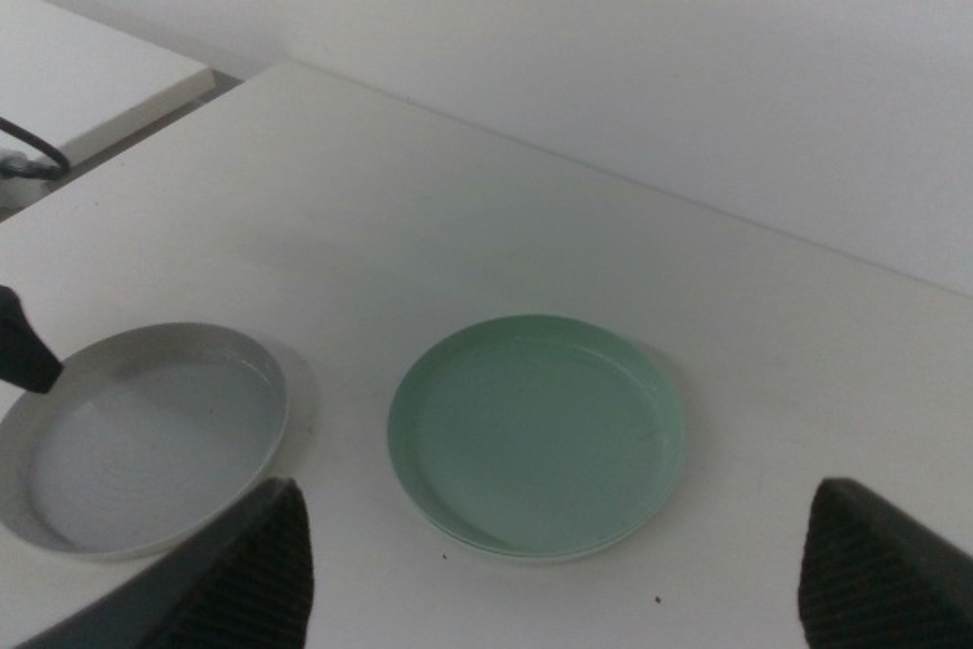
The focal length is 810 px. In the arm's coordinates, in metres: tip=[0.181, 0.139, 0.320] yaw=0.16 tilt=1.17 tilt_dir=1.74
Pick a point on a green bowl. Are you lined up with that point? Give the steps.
Green bowl: at (539, 429)
Spot straight below the gripper: below the picture
Offset right in the picture ≈ 0.003 m
Offset up in the picture ≈ 0.277 m
Picture right, in the arm's axes = (cos(yaw), sin(yaw)) = (cos(0.16), sin(0.16)) = (0.987, 0.159)
Picture up, in the arm's axes = (-sin(yaw), cos(yaw)) = (-0.159, 0.987)
Move = offset right × picture right + offset up × picture up = 0.003 × (0.987, 0.159) + 0.277 × (-0.159, 0.987) = (-0.041, 0.274) m
New position = tip + move = (0.181, 0.139) + (-0.041, 0.274) = (0.140, 0.413) m
Length of the move = √((-0.041)² + 0.274²) = 0.277 m
Lined up (within 0.02 m)? 0.277 ≥ 0.02, so no
